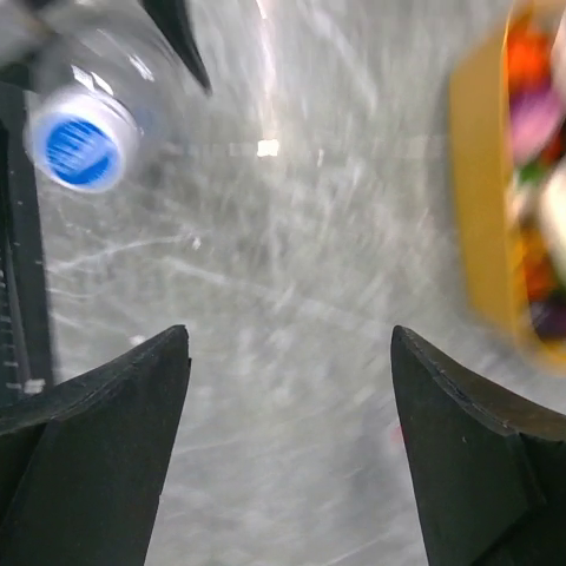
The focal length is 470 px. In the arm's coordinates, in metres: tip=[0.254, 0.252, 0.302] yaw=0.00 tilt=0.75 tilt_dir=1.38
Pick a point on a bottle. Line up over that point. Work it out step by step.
Bottle: at (103, 81)
Going straight down, the gripper lands at: (249, 256)
Offset right in the picture ≈ -0.065 m
Offset up in the picture ≈ 0.090 m
Picture right, in the arm's axes = (cos(yaw), sin(yaw)) = (cos(0.00), sin(0.00)) = (1.000, 0.000)
Picture up, in the arm's axes = (-sin(yaw), cos(yaw)) = (0.000, 1.000)
Move = offset right * picture right + offset up * picture up = -0.065 * (1.000, 0.000) + 0.090 * (0.000, 1.000) = (-0.065, 0.090) m
New position = tip + move = (0.254, 0.252) + (-0.065, 0.090) = (0.189, 0.342) m
Distance to move = sqrt((-0.065)^2 + 0.090^2) = 0.111 m
Lined up before moving (within 0.02 m)? 0.111 >= 0.02, so no
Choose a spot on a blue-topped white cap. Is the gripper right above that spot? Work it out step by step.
Blue-topped white cap: at (85, 138)
Going straight down, the gripper lands at: (249, 256)
Offset right in the picture ≈ -0.066 m
Offset up in the picture ≈ 0.065 m
Picture right, in the arm's axes = (cos(yaw), sin(yaw)) = (cos(0.00), sin(0.00)) = (1.000, 0.000)
Picture up, in the arm's axes = (-sin(yaw), cos(yaw)) = (0.000, 1.000)
Move = offset right * picture right + offset up * picture up = -0.066 * (1.000, 0.000) + 0.065 * (0.000, 1.000) = (-0.066, 0.065) m
New position = tip + move = (0.254, 0.252) + (-0.066, 0.065) = (0.188, 0.317) m
Distance to move = sqrt((-0.066)^2 + 0.065^2) = 0.093 m
Lined up (within 0.02 m)? 0.093 >= 0.02, so no
